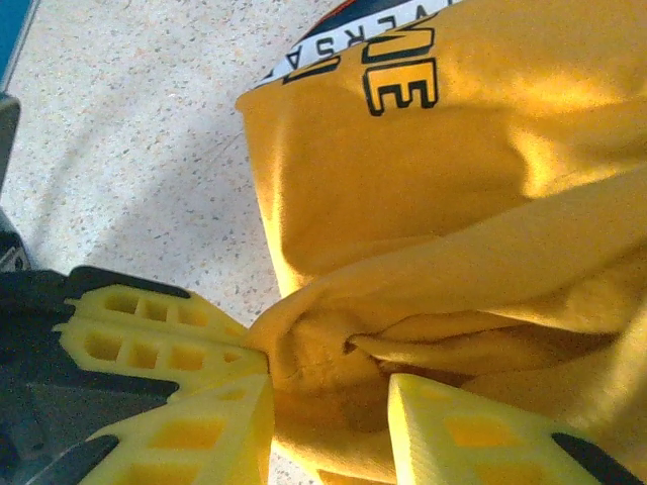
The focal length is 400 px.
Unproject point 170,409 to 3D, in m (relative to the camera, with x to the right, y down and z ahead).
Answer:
(-0.029, 0.030, 0.072)

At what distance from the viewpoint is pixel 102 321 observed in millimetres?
121

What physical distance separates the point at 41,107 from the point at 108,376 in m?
0.367

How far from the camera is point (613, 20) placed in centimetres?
11.6

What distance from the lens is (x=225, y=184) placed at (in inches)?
9.98

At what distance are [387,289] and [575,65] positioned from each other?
0.089 meters

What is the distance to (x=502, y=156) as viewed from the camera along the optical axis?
140 mm

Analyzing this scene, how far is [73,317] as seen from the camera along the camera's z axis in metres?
0.118

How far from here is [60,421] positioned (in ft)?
0.338

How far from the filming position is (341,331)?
0.432 ft

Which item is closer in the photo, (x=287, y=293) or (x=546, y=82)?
(x=546, y=82)

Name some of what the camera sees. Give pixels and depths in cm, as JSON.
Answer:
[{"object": "shirt", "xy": [334, 374], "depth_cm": 13.7}]

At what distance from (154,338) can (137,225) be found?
0.195 m

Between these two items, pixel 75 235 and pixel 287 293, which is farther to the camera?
pixel 75 235

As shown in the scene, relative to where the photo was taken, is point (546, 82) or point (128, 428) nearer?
point (128, 428)

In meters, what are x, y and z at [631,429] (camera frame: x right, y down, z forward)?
(0.087, 0.052, 0.112)

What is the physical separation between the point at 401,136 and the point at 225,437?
12.2 cm

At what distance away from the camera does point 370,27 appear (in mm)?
172
